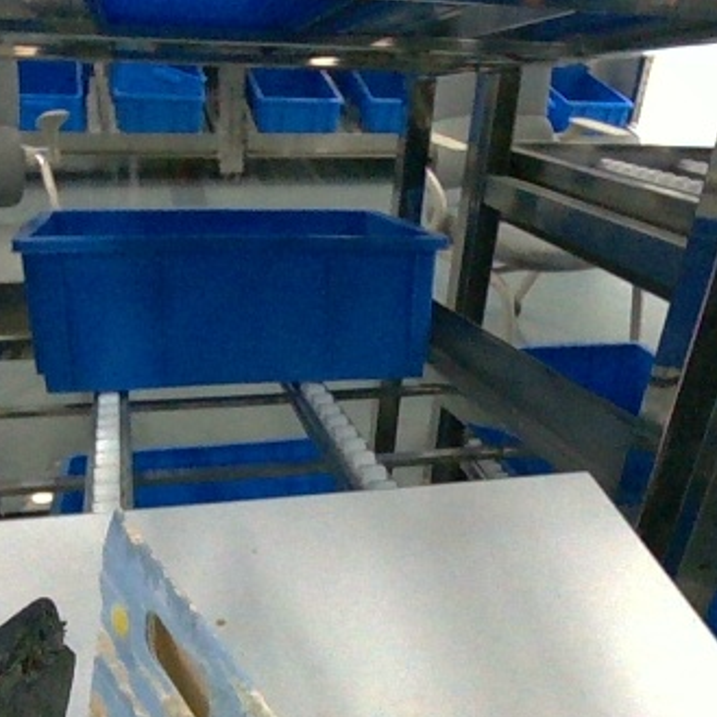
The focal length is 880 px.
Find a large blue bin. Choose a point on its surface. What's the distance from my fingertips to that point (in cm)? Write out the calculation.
Where the fingertips would meet: at (433, 631), depth ≈ 10.1 cm
Large blue bin: at (149, 297), depth ≈ 93.6 cm
Forward = object depth − fingertip depth = 93.6 − 10.1 = 83.5 cm
Right of the fingertips ≈ -23.1 cm
Down from the fingertips ≈ -17.0 cm
Straight-line distance = √(forward² + right² + down²) = √(83.5² + (-23.1)² + (-17.0)²) = 88.3 cm
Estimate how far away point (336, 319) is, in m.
0.990
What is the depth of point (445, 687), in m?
0.467
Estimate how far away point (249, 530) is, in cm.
57.4
